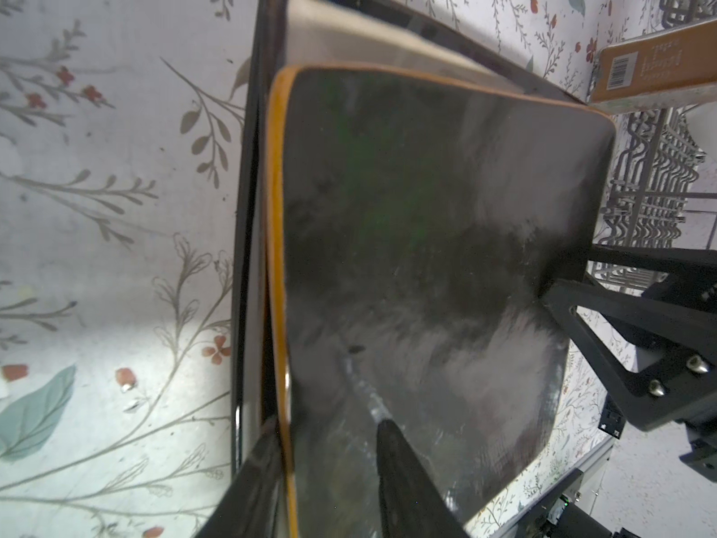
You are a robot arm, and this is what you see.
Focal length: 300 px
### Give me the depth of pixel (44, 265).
It's roughly 8.6 centimeters from the lens.

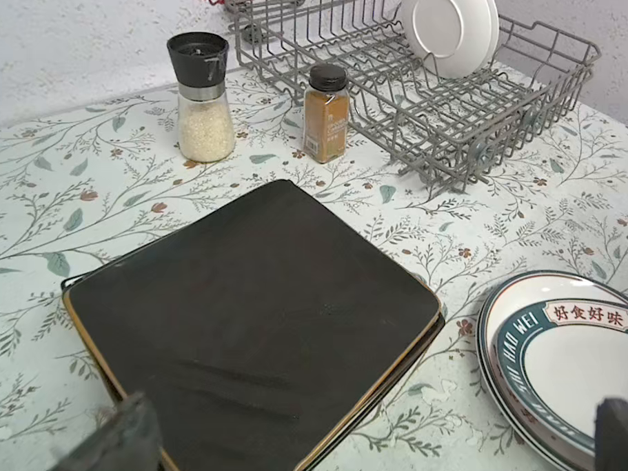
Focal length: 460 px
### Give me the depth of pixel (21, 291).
It's roughly 44.2 centimeters from the lens.

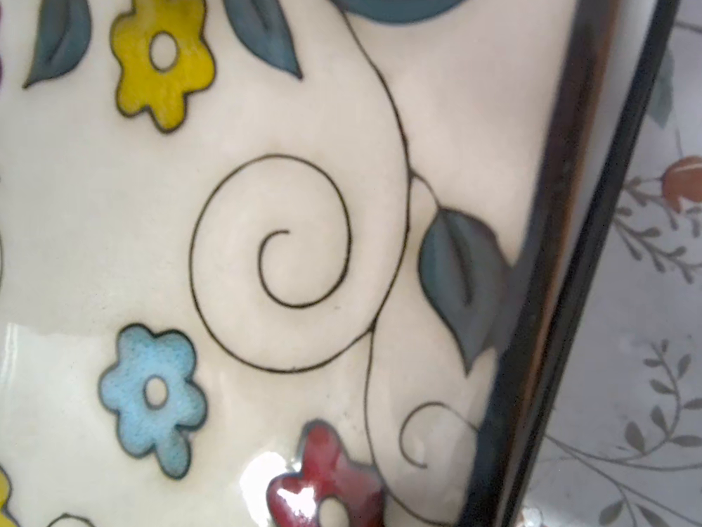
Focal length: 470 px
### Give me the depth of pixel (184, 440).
It's roughly 12.0 centimeters from the lens.

